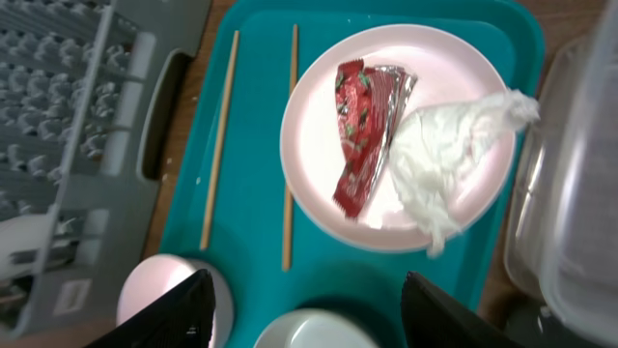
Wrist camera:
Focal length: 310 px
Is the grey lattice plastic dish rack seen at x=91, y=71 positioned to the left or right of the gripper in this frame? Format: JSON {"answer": "left"}
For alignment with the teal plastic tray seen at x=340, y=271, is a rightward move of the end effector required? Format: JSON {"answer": true}
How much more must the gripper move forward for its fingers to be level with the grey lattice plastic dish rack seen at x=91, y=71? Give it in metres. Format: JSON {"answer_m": 0.224}
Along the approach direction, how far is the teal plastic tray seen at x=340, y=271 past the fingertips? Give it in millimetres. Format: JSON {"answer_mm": 146}
